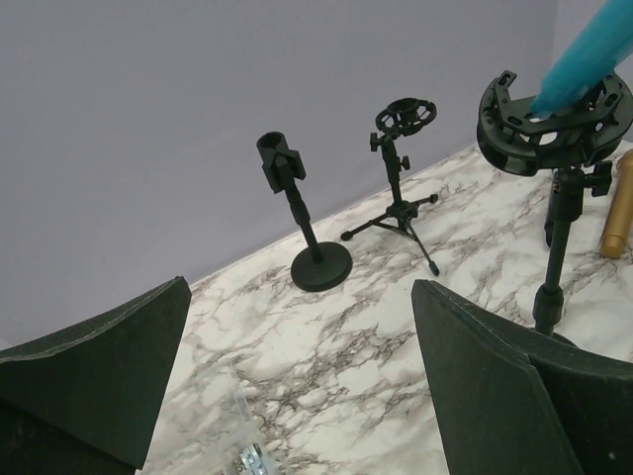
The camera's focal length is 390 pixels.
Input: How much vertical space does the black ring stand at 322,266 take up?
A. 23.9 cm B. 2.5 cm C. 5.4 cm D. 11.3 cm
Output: A
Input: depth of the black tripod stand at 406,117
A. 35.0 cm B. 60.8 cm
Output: B
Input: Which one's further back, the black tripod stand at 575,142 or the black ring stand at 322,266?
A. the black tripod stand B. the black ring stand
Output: B
